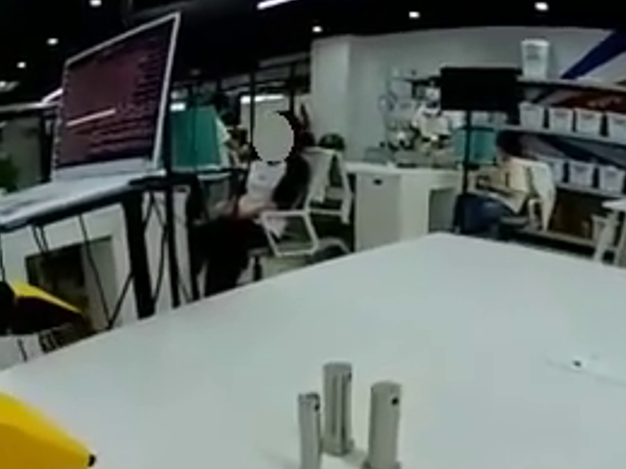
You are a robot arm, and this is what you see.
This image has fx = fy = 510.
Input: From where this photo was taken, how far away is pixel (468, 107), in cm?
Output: 383.6 cm
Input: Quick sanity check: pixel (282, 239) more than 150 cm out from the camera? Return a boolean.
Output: true
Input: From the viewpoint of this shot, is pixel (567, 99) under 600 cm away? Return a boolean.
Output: true
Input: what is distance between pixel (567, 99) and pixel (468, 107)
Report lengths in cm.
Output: 183.3 cm
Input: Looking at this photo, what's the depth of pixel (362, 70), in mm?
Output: 6270 mm
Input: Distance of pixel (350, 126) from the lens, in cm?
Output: 593.5 cm
